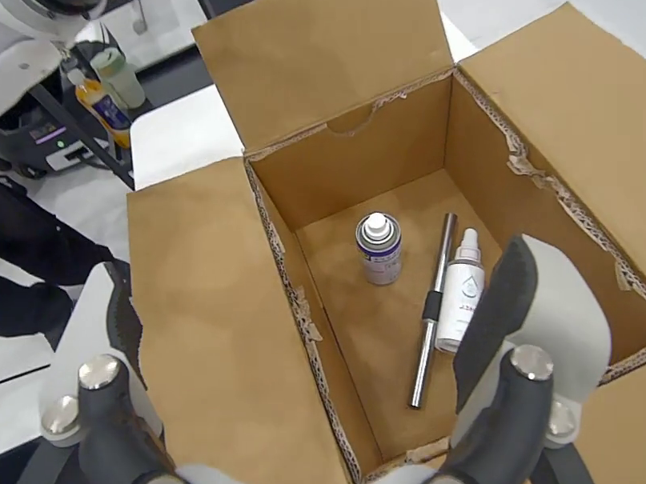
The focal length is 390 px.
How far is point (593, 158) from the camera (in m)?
0.301
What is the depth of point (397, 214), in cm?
49.0
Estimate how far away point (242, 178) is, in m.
0.369
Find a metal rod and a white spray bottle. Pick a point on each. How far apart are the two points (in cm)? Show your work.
Metal rod: at (429, 320), depth ≈ 40.9 cm
White spray bottle: at (465, 276), depth ≈ 40.1 cm
Gap in the image plane ≈ 5.9 cm
Depth gap = 40.9 − 40.1 = 0.8 cm
Straight-line distance = √(gap in the image plane² + depth gap²) = √(5.9² + 0.8²) = 6.0 cm
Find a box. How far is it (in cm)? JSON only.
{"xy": [276, 361], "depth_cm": 28.1}
